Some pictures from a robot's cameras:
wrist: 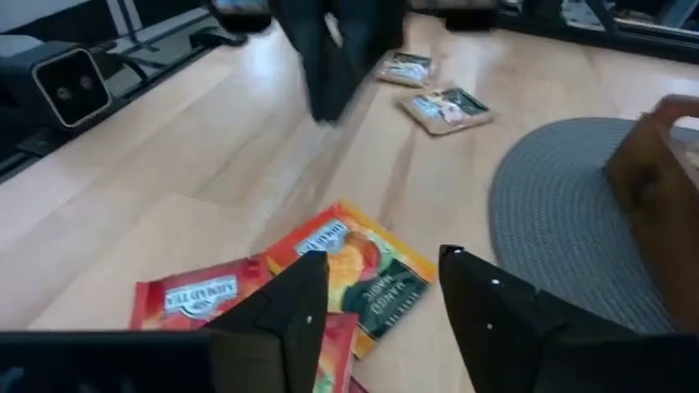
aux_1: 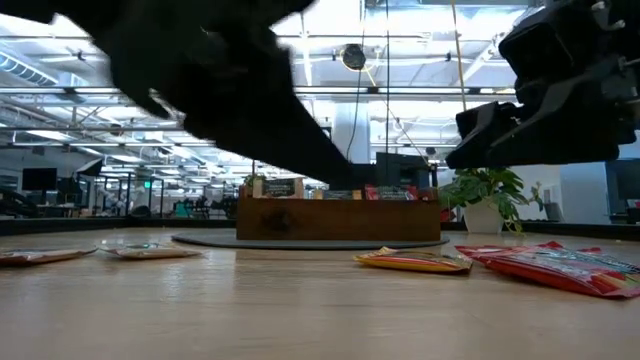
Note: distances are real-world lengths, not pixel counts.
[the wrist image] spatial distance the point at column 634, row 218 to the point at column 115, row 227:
32cm
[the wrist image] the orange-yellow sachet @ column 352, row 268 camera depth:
19cm
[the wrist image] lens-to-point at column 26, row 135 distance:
24cm
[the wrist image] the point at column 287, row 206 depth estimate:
22cm
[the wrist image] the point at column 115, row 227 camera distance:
20cm
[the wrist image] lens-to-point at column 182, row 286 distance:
17cm
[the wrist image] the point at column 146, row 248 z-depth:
19cm
